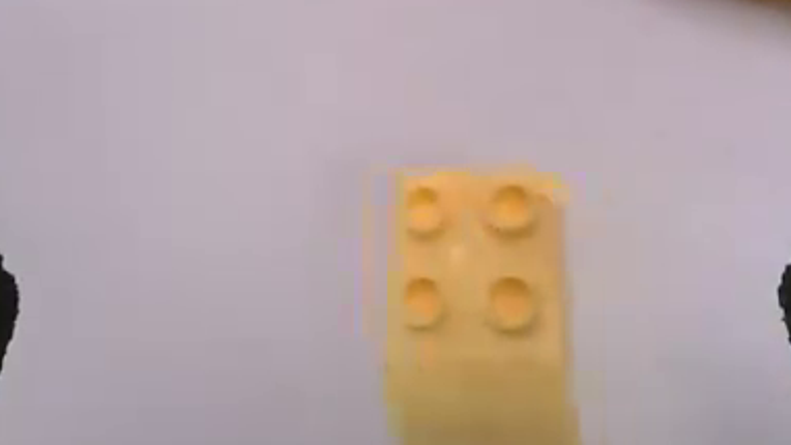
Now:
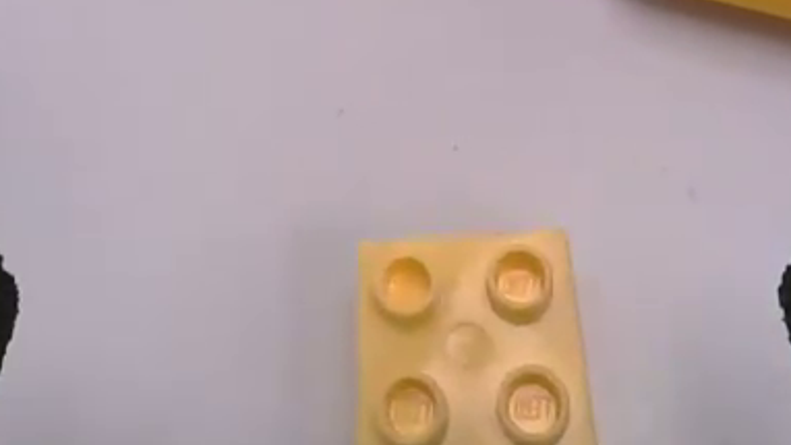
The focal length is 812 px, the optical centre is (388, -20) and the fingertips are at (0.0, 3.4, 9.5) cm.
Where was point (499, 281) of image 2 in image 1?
[495, 208]
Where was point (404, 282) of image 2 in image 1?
[422, 205]
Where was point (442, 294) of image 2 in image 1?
[449, 216]
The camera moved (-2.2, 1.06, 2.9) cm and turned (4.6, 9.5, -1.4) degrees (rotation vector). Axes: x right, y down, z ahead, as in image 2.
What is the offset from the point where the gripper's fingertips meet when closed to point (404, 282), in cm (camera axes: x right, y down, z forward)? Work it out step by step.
Match in image 1: (422, 205)
Lens distortion: small
Corrected for the turn = (422, 205) rotated by (-4.6, -9.5, 1.4) degrees = (279, 278)
Shift in x = 279 - 404 = -125 px
Pixels from centre = 279 - 388 = -109 px
Depth = (focal length * move right - pixels from centre * move ahead) / shift = (812 * (-2.2) - (-109) * 2.9) / (-125) = (-1786.4 - (-316.1)) / (-125) = -1470.3 / (-125) = 11.8 cm
Right of the camera = (x - centre x) * depth / focal length = (404 - 388) * 11.8 / 812 = 0.2 cm
Down from the camera = (y - centre y) * depth / focal length = (282 - (-20)) * 11.8 / 812 = 4.4 cm
From the fingertips = (right, down, depth) - fingertips = (0.2, 4.4, 11.8) - (0.0, 3.4, 9.5) = (0.2, 1.0, 2.3) cm
Between the fingers? no
